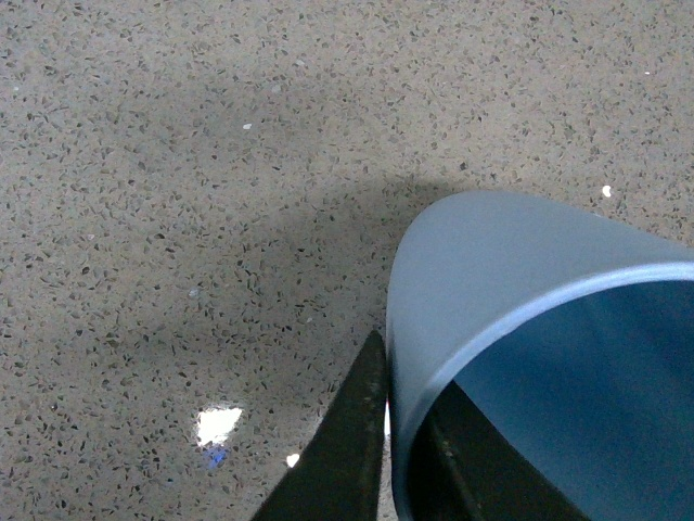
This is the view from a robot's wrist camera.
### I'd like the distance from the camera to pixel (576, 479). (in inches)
About 4.6 inches from the camera.

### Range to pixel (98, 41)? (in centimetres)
I'd say 16.8 centimetres.

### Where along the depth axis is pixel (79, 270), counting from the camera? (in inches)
Its depth is about 6.3 inches.

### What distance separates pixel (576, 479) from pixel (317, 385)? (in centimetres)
They're about 9.1 centimetres apart.

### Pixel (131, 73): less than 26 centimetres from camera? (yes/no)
yes

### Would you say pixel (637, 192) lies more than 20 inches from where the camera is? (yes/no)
no

